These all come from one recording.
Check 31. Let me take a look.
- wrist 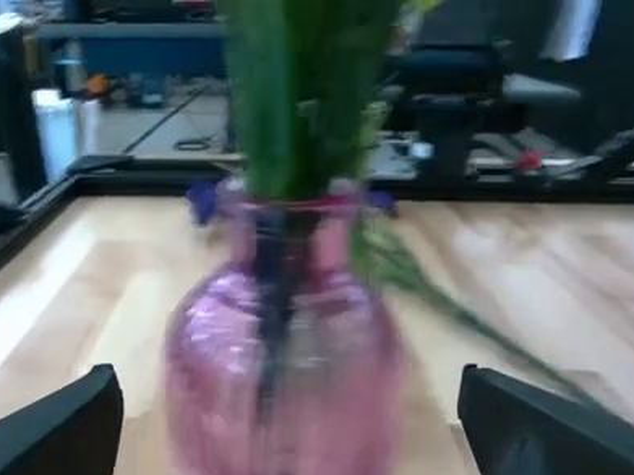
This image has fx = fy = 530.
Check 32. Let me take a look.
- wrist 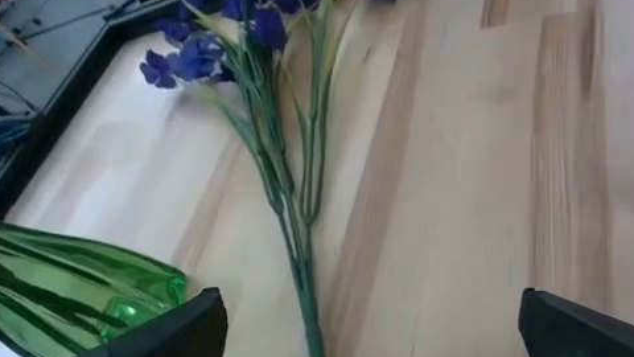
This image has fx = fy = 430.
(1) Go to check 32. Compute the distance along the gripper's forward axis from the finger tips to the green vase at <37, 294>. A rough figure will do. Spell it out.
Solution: five centimetres
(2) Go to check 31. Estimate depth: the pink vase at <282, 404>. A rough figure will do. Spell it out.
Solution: eleven centimetres
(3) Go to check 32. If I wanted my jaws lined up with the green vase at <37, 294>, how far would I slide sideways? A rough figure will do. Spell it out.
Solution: twelve centimetres to the left
